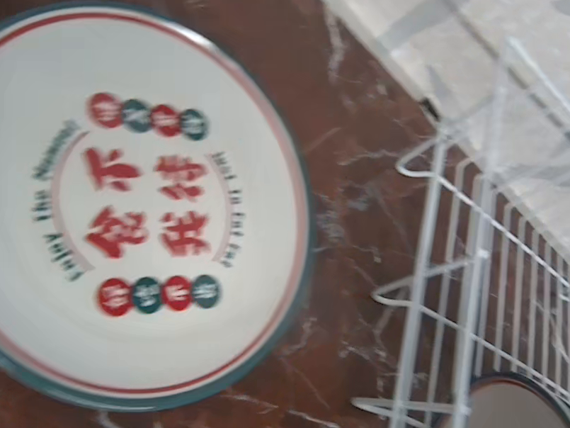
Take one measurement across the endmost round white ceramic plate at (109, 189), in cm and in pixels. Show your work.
Actual span: about 19.2 cm
Opposite edges: (110, 5), (110, 408)
Span in pixels = 408 - 5 = 403 px
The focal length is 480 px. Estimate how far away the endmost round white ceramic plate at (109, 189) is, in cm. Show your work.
Depth = focal length * actual span / span in pixels = 480 * 19.2 / 403 = 22.9 cm
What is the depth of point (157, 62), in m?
0.273
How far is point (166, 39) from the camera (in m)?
0.274
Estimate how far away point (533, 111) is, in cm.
47.2
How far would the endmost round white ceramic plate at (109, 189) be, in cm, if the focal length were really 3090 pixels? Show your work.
Depth = focal length * actual span / span in pixels = 3090 * 19.2 / 403 = 147.2 cm
